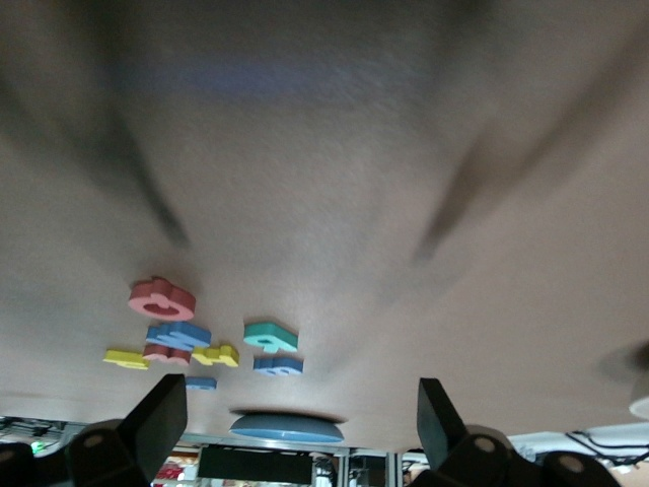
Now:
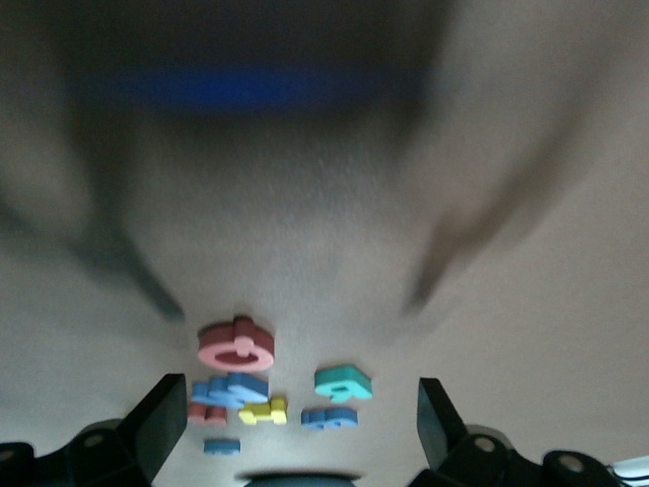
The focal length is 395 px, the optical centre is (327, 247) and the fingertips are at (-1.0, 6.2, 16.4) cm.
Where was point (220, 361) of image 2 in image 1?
[149, 311]
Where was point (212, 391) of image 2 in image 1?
[160, 334]
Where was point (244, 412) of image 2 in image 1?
[196, 354]
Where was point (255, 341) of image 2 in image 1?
[169, 297]
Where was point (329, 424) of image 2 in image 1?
[277, 371]
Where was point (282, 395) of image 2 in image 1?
[227, 342]
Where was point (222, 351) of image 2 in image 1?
[147, 303]
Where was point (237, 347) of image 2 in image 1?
[157, 301]
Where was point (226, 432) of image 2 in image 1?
[193, 370]
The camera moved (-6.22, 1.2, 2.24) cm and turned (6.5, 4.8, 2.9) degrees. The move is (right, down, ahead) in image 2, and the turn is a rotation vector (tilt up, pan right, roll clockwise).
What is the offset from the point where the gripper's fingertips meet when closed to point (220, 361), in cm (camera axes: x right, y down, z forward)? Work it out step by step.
Match in image 1: (149, 311)
Lens distortion: small
With the camera's turn undone = (149, 311) rotated by (-6.5, -4.8, -2.9) degrees = (107, 373)
Shift in x = 107 - 220 = -113 px
Pixels from centre = 107 - 327 = -220 px
Depth = (focal length × move right - pixels from centre × move ahead) / shift = (395 × (-6.22) - (-220) × 2.24) / (-113) = (-2456.9 - (-492.8)) / (-113) = -1964.1 / (-113) = 17.4 cm
Right of the camera = (x - centre x) × depth / focal length = (220 - 327) × 17.4 / 395 = -4.7 cm
Down from the camera = (y - centre y) × depth / focal length = (361 - 247) × 17.4 / 395 = 5.0 cm
Offset = (right, down, depth) - fingertips = (-4.7, 5.0, 17.4) - (-1.0, 6.2, 16.4) = (-3.7, -1.2, 1.0) cm
Between the fingers? maybe
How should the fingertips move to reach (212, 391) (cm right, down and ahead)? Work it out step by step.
Match in image 1: (160, 334)
Lens distortion: small
With the camera's turn undone = (160, 334) rotated by (-6.5, -4.8, -2.9) degrees = (119, 397)
Shift in x = 119 - 212 = -93 px
Pixels from centre = 119 - 327 = -208 px
Depth = (focal length × move right - pixels from centre × move ahead) / shift = (395 × (-6.22) - (-208) × 2.24) / (-93) = (-2456.9 - (-465.92)) / (-93) = -1990.98 / (-93) = 21.4 cm
Right of the camera = (x - centre x) × depth / focal length = (212 - 327) × 21.4 / 395 = -6.2 cm
Down from the camera = (y - centre y) × depth / focal length = (391 - 247) × 21.4 / 395 = 7.8 cm
Offset = (right, down, depth) - fingertips = (-6.2, 7.8, 21.4) - (-1.0, 6.2, 16.4) = (-5.2, 1.6, 5.0) cm
Between the fingers? no
